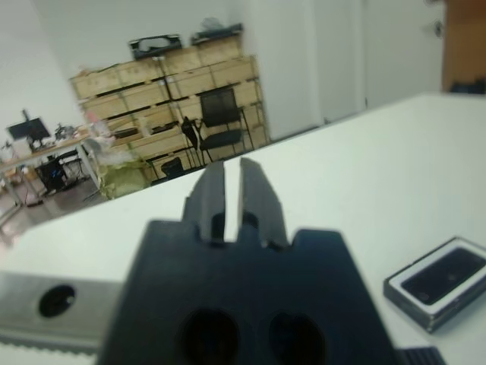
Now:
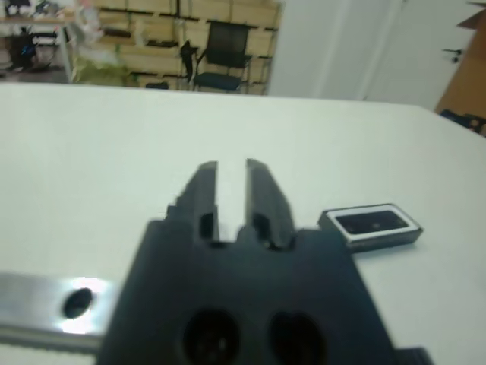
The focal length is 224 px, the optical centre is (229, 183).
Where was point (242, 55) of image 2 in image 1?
[235, 110]
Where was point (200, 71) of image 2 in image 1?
[203, 137]
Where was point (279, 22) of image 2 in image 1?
[257, 70]
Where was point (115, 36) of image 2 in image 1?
[125, 136]
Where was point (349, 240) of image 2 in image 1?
[429, 316]
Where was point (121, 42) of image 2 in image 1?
[131, 139]
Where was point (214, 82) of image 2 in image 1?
[218, 141]
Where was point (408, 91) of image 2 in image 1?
[405, 78]
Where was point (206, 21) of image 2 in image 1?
[196, 95]
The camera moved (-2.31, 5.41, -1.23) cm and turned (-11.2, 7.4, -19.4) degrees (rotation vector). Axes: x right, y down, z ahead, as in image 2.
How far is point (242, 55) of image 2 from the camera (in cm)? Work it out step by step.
Match in image 1: (235, 110)
Lens distortion: small
With the camera's turn undone = (235, 110) rotated by (11.2, -7.4, 19.4) degrees = (240, 60)
Shift in y = 60 - 55 = 5 px, too small to triangulate
Depth ≈ 223.4 cm
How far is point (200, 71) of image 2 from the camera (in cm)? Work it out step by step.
Match in image 1: (203, 137)
Lens distortion: small
With the camera's turn undone = (203, 137) rotated by (11.2, -7.4, 19.4) degrees = (197, 76)
Shift in y = 76 - 71 = 5 px, too small to triangulate
Depth ≈ 230.9 cm
